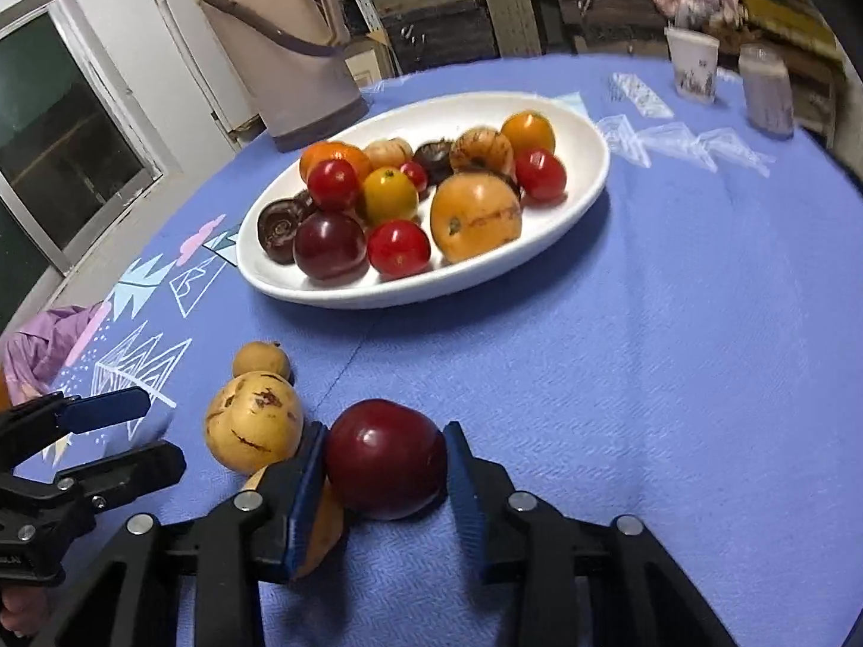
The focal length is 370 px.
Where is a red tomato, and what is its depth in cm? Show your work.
Pixel: (397, 250)
Edges: (368, 258), (427, 239)
Size in the image = sqrt((427 - 368)**2 + (258 - 239)**2) = 62 px
Physical size ~ 3.0 cm
Depth = focal length * physical size / size in the image = 370 * 3.0 / 62 = 17.9 cm
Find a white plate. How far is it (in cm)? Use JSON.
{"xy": [447, 115], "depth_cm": 28.6}
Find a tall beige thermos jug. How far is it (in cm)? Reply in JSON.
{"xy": [285, 51], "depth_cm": 35.2}
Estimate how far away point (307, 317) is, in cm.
21.1
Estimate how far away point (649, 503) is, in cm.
8.9
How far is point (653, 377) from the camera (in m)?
0.114
